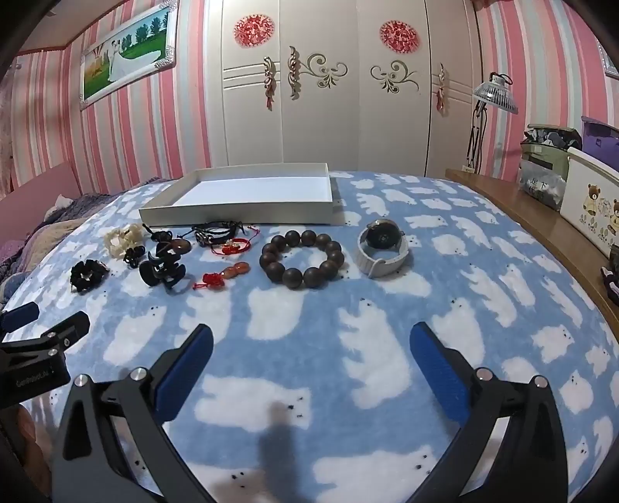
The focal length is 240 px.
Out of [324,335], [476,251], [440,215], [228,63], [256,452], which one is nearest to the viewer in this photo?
[256,452]

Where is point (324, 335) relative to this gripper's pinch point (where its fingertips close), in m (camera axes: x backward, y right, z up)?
(-0.053, 0.010, -0.028)

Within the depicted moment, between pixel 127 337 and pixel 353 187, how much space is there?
46.0 cm

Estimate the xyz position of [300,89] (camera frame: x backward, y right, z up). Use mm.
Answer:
(-998, -49, 832)

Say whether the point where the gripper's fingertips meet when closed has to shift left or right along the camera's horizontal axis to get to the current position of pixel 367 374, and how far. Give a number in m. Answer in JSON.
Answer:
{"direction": "right", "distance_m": 0.040}

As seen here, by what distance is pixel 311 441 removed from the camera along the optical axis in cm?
11.1

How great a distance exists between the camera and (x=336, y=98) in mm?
1026

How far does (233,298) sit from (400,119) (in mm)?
1273

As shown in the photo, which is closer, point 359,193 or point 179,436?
point 179,436

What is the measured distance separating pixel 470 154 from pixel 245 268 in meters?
1.288

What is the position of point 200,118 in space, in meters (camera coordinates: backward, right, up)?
(-1.554, -0.890, 1.097)

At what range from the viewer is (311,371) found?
15.5 centimetres

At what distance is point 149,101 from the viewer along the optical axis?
140.1cm

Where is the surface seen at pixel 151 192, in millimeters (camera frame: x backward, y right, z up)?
(-509, -416, 164)

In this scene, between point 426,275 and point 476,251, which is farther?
point 476,251

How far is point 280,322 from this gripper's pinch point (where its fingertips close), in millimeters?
72

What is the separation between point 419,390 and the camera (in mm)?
135

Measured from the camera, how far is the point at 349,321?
0.194 m

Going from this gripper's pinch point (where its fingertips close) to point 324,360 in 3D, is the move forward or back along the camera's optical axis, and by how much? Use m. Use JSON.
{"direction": "forward", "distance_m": 0.033}

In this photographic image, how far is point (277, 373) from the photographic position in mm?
153

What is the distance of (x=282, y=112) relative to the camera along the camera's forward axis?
1067mm

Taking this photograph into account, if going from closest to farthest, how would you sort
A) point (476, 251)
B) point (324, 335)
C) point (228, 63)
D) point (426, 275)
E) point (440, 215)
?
point (324, 335) < point (426, 275) < point (476, 251) < point (440, 215) < point (228, 63)

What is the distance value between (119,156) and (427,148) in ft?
8.528

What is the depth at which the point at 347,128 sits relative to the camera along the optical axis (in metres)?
1.117

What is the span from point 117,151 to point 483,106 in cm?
285.8

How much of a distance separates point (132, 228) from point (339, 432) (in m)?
0.366

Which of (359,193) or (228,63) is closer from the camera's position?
(359,193)
